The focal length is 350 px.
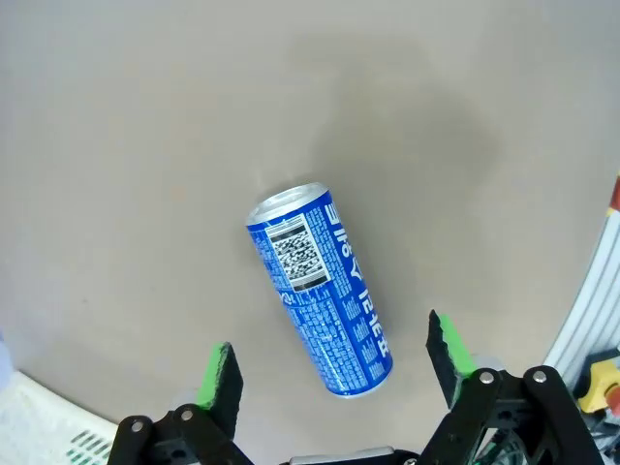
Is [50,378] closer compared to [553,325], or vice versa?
[553,325]

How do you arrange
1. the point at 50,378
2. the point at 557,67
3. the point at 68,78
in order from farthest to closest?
the point at 50,378 → the point at 68,78 → the point at 557,67

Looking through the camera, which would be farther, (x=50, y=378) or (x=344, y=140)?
(x=50, y=378)

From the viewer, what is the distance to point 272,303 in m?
0.258

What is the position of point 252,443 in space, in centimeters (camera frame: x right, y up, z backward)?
(-6.6, -19.7, -31.5)

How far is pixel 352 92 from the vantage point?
0.670ft

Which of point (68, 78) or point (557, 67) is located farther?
point (68, 78)

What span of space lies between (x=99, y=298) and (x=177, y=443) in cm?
24.3

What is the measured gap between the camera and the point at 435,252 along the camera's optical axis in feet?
0.768

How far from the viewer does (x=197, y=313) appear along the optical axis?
0.267 m

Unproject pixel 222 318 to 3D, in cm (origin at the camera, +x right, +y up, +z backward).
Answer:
(-7.5, -5.4, -26.6)

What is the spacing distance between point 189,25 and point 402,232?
0.676 feet

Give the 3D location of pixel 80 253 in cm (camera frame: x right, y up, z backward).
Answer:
(-20.7, -0.3, -25.9)

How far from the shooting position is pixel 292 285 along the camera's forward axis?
0.197 meters

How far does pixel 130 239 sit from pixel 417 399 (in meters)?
0.275

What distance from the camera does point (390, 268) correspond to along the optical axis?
0.790 feet

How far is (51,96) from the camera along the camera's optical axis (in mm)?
216

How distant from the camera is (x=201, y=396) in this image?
106 millimetres

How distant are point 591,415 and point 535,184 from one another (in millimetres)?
492

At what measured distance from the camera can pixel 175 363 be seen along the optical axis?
0.288m

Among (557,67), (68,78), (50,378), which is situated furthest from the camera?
(50,378)

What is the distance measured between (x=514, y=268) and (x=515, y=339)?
0.214 feet

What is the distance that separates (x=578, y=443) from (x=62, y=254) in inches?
14.35
